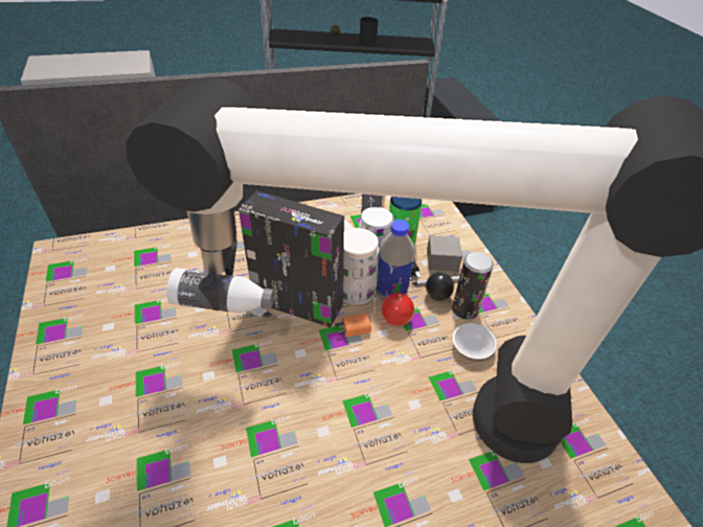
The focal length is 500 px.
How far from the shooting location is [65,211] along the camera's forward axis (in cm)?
121.5

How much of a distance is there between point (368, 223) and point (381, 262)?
86mm

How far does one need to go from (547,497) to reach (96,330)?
0.783 meters

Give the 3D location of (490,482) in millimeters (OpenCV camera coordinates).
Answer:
(203, 321, 715)

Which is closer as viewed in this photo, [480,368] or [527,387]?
[527,387]

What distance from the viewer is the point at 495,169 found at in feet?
1.503

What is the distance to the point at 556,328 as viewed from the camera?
58.3 cm

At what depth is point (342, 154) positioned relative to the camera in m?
0.496

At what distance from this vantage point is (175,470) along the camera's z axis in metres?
0.726

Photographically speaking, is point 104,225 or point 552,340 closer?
point 552,340

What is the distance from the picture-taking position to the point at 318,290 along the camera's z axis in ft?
2.821

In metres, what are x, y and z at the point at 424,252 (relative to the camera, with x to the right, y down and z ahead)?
(0.159, -0.024, 1.075)

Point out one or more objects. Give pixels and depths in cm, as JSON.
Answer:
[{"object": "bottle", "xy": [394, 261], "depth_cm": 88.9}, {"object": "box", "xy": [295, 255], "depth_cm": 82.5}, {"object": "bowl", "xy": [474, 341], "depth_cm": 89.7}, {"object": "ball", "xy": [439, 285], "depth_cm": 93.4}]

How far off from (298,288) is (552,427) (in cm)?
46.2

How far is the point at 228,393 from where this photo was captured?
0.816 m

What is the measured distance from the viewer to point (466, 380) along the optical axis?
84.1 cm

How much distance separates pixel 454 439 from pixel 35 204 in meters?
2.306

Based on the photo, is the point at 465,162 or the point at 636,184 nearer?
the point at 636,184
